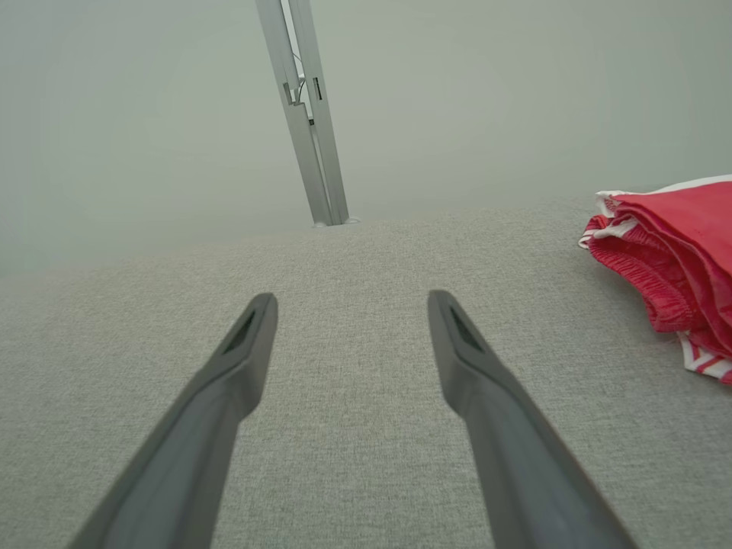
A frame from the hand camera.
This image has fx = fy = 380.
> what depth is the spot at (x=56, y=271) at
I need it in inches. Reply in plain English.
Maybe 18.9 inches.
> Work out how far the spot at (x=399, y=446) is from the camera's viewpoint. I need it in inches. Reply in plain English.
Approximately 8.0 inches.
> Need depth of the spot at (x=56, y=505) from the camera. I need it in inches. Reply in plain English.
That's 7.8 inches.
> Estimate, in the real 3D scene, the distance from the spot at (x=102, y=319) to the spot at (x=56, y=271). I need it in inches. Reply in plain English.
Best guess: 9.0 inches.
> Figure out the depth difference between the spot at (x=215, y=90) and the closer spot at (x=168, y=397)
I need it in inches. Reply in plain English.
15.3 inches more distance.
